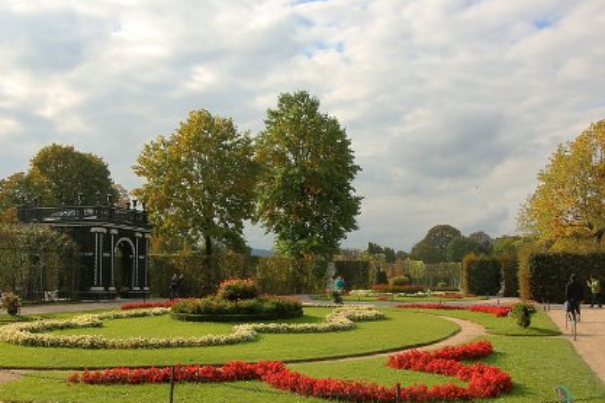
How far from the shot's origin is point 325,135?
5460 cm

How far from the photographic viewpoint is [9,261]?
37.1 m

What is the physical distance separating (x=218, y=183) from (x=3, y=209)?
28.2m

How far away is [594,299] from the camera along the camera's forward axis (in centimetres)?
4063

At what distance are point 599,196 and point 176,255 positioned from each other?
32026mm

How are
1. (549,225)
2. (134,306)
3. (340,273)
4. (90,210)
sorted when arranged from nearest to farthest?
1. (134,306)
2. (90,210)
3. (549,225)
4. (340,273)

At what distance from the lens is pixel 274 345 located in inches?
699

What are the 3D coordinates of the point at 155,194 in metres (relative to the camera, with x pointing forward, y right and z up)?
(52.84, -11.47, 0.45)

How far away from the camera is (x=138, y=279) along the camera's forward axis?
48.1 meters

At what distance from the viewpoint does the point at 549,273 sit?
138 feet

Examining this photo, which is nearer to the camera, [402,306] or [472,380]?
[472,380]

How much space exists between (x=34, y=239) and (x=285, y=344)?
25.8m

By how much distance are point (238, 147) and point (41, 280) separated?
21158 mm

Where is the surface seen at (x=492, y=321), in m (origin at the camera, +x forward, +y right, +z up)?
(27.50, 7.65, -4.86)

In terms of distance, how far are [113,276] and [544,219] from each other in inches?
1294

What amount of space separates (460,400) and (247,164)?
46.1 m

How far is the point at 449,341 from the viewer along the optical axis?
19494 millimetres

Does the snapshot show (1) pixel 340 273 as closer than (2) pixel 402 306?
No

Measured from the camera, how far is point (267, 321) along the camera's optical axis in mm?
24583

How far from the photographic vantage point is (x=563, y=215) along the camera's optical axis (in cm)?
5298

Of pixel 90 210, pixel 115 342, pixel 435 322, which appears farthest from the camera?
pixel 90 210

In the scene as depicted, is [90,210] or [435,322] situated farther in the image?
[90,210]

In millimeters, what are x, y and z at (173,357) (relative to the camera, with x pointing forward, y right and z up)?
(15326, -2977, -3598)
